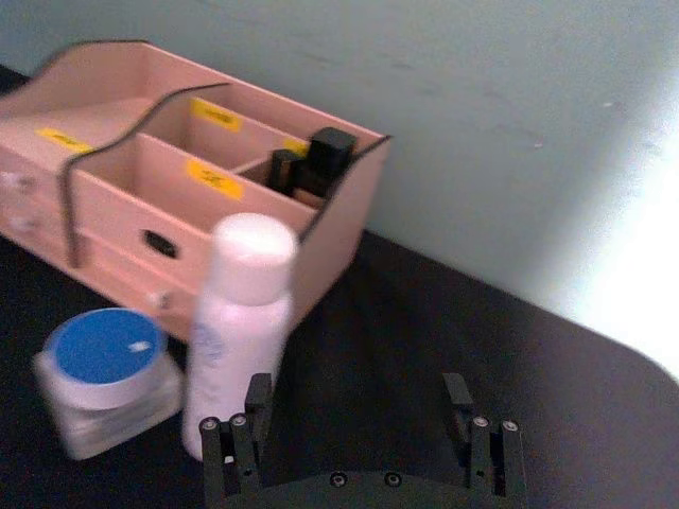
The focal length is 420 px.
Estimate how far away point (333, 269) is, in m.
0.376
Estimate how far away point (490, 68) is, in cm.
38.9
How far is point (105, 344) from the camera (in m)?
0.219
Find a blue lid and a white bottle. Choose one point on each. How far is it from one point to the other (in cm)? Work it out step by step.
Blue lid: at (106, 365), depth ≈ 20.9 cm
White bottle: at (238, 330), depth ≈ 17.7 cm
Difference in the image plane ≈ 7.8 cm
Depth difference = 20.9 - 17.7 = 3.2 cm
Total distance = sqrt(difference in the image plane^2 + depth difference^2) = sqrt(7.8^2 + 3.2^2) = 8.4 cm
